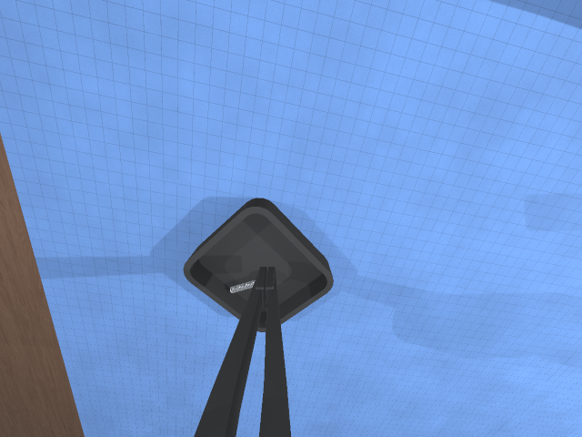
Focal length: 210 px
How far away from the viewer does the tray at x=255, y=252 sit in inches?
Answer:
7.3 inches
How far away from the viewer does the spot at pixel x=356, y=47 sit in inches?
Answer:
5.3 inches
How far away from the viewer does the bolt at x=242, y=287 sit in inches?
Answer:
7.5 inches
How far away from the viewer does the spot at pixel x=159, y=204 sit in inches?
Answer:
6.7 inches
